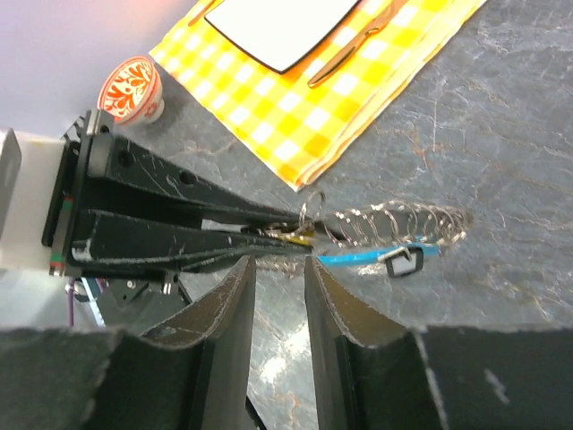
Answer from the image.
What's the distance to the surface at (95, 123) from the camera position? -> 16 cm from the camera.
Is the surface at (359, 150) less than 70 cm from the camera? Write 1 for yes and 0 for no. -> 1
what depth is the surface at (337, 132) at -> 39 cm or so.
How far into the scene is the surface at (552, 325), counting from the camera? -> I'd estimate 26 cm.
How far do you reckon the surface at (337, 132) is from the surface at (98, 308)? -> Estimated: 40 cm.
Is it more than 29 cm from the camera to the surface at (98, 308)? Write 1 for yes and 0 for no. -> 1
